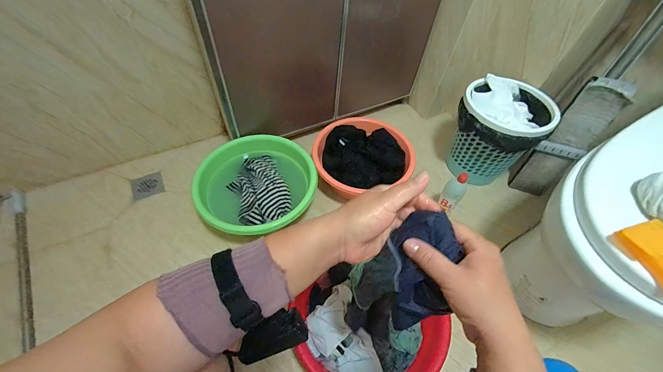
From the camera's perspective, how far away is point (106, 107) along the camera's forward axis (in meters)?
0.903

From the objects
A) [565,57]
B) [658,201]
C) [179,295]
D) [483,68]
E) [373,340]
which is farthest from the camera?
[483,68]

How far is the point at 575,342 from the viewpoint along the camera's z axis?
2.385ft

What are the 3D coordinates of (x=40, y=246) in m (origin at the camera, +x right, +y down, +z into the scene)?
(-0.816, 0.170, 0.782)

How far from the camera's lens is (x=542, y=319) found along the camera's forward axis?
2.393 feet

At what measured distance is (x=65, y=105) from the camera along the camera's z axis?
83.3 centimetres

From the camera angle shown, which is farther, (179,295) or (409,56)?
(409,56)

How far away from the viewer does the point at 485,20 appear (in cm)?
92.4

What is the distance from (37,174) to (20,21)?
593mm

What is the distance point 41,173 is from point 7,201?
162mm

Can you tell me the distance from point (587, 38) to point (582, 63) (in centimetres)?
11.2

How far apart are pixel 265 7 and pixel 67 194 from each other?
85.9cm

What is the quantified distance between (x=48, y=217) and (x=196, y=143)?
491 mm

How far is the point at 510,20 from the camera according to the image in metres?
0.889

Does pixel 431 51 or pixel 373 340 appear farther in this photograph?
pixel 431 51

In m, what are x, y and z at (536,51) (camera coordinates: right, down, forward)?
(0.629, -0.414, 0.860)

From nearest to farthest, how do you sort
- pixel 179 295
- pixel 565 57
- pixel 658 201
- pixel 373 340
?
pixel 179 295 → pixel 658 201 → pixel 373 340 → pixel 565 57

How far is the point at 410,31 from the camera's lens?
3.174 feet

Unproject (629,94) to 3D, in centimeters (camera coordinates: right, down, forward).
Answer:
(77.2, -23.6, 72.3)

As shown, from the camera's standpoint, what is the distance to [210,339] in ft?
0.829

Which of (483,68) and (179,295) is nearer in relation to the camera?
(179,295)

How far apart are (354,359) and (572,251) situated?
1.580 feet

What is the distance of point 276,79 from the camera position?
89.9 centimetres
